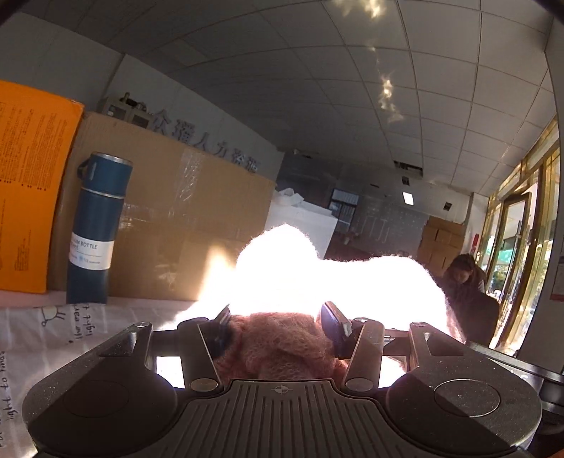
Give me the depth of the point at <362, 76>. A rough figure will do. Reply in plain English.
7 ft or so.
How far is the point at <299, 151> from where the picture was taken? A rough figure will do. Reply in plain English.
18 ft, roughly.
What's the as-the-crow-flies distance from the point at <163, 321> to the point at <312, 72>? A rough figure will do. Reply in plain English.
10 ft
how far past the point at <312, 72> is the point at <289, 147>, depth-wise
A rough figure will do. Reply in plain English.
The point at <289, 147> is 10 ft farther back.
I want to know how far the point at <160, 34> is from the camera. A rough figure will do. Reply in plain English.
The point at <160, 34> sits about 7 ft away.
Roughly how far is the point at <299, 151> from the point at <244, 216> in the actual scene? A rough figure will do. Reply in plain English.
approx 18 ft
